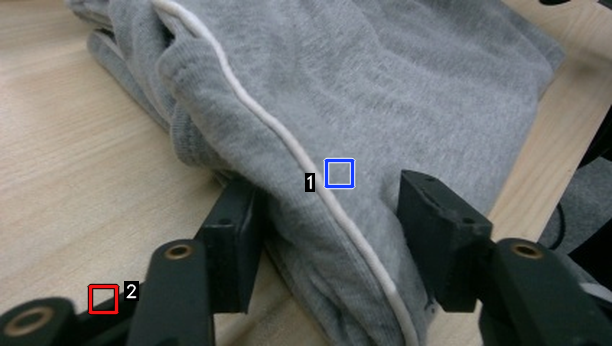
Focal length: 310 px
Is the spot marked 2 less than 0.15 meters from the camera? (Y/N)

Y.

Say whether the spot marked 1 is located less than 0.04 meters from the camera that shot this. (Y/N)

N.

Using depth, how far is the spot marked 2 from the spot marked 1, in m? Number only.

0.078

